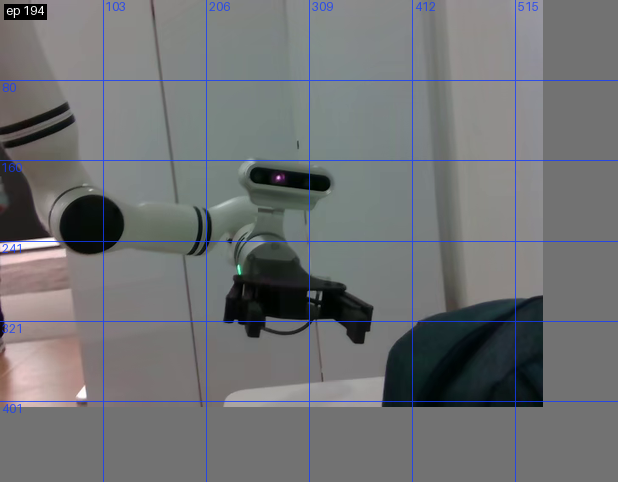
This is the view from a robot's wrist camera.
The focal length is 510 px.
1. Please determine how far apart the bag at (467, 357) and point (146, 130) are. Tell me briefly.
The distance from the bag at (467, 357) to point (146, 130) is 1.10 m.
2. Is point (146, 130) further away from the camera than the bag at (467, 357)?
yes
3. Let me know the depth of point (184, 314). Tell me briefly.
Point (184, 314) lies at roughly 1.38 m from the camera.
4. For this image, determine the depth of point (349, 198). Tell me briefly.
The distance between the lens and point (349, 198) is 1.35 m.
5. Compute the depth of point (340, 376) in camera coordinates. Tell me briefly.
From where the picture was taken, point (340, 376) is about 1.38 m away.
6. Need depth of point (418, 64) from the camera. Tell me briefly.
The camera is separated from point (418, 64) by 1.30 m.
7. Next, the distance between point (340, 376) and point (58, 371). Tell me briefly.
A straight line from point (340, 376) to point (58, 371) would be 1.68 m long.
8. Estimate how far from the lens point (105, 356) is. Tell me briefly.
Measured from the camera, point (105, 356) is 1.39 m away.
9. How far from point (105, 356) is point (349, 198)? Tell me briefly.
The estimated distance from point (105, 356) to point (349, 198) is 0.78 m.
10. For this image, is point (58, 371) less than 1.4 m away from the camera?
no
